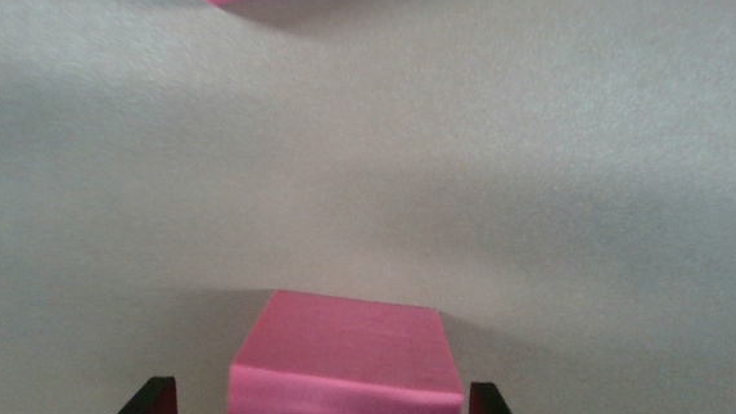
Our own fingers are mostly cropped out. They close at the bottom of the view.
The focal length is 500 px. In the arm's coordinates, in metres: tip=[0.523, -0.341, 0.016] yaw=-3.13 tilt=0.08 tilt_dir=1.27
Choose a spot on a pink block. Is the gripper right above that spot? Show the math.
Pink block: at (346, 390)
Going straight down, the gripper lands at: (323, 407)
Offset right in the picture ~ 0.010 m
Offset up in the picture ~ 0.027 m
Picture right, in the arm's axes = (cos(yaw), sin(yaw)) = (cos(-3.13), sin(-3.13)) = (-1.000, -0.012)
Picture up, in the arm's axes = (-sin(yaw), cos(yaw)) = (0.012, -1.000)
Move = offset right * picture right + offset up * picture up = 0.010 * (-1.000, -0.012) + 0.027 * (0.012, -1.000) = (-0.010, -0.027) m
Goal = tip + move = (0.523, -0.341) + (-0.010, -0.027) = (0.513, -0.368) m
Length of the move = sqrt((-0.010)**2 + (-0.027)**2) = 0.029 m
Lined up (within 0.02 m)? 0.029 >= 0.02, so no
